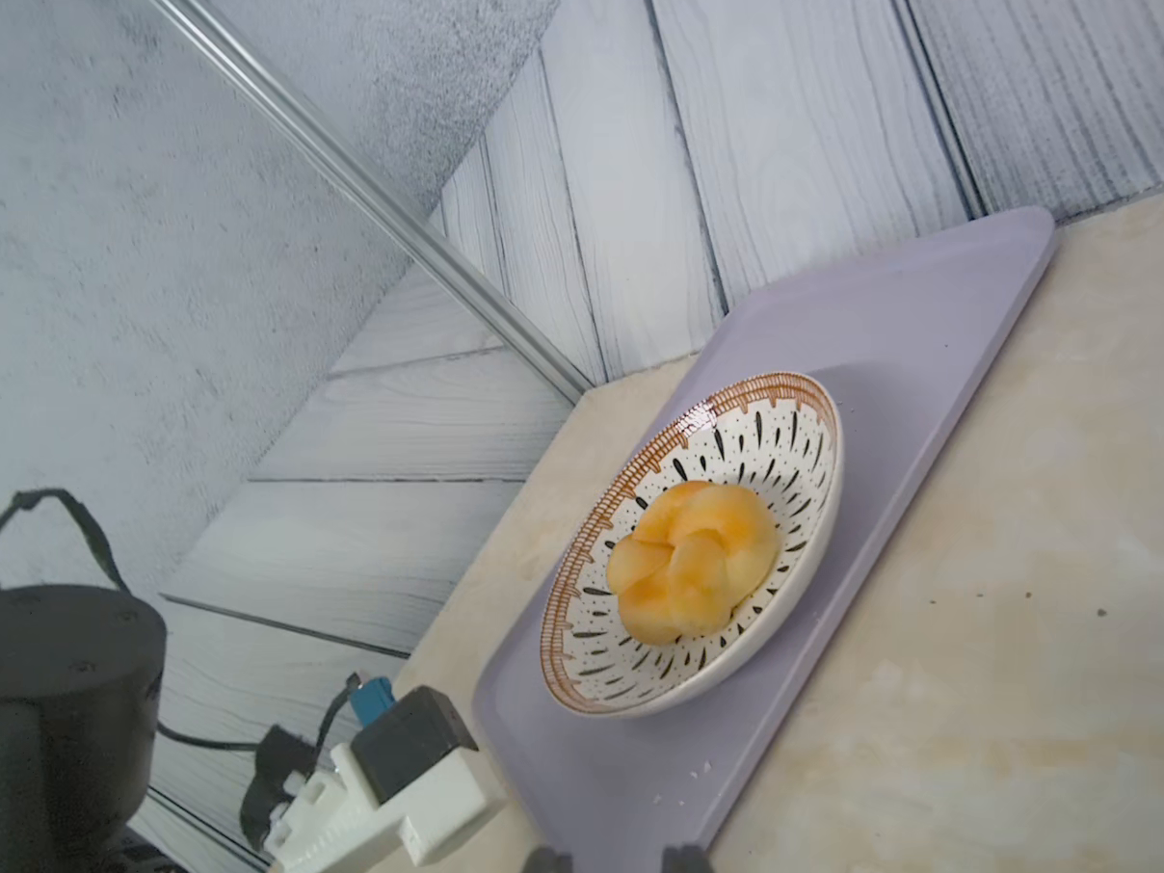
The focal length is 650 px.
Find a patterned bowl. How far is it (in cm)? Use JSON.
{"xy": [762, 436], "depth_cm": 35.8}
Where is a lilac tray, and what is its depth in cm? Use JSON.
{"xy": [890, 327], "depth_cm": 35.4}
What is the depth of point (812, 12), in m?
0.341
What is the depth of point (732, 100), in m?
0.405
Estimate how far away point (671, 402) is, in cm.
50.8
